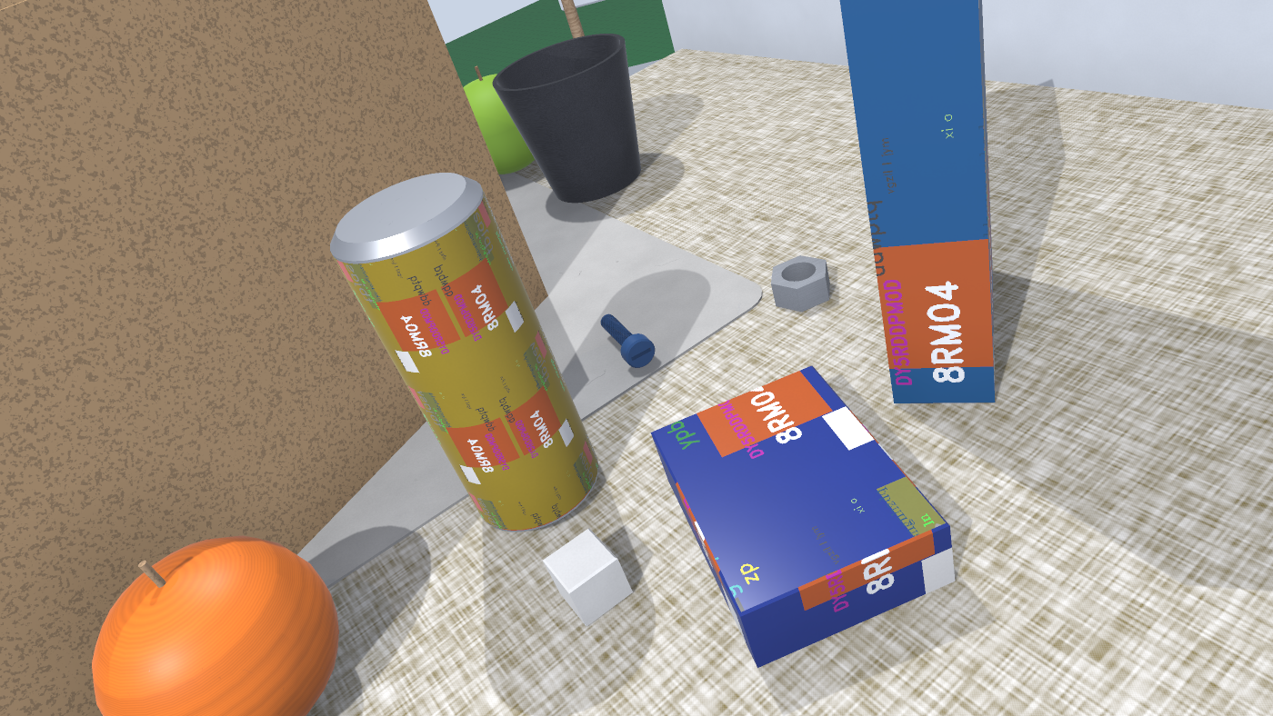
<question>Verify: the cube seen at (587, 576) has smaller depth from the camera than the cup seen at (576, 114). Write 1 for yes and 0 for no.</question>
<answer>1</answer>
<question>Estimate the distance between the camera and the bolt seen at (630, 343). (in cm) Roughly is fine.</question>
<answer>Around 39 centimeters.</answer>
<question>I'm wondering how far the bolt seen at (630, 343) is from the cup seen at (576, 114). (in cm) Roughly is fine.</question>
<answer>Around 20 centimeters.</answer>
